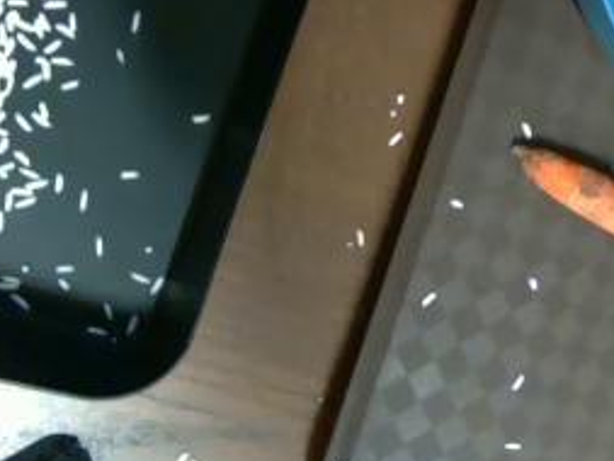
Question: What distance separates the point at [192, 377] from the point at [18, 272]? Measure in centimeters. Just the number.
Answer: 6.8

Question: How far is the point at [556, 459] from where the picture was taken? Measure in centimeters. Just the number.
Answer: 32.4

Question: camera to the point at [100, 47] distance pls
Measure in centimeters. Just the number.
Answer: 27.0

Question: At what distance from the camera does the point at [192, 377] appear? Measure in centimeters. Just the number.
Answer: 29.3

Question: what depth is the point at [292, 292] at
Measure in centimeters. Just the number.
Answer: 29.7

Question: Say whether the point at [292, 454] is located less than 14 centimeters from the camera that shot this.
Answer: no

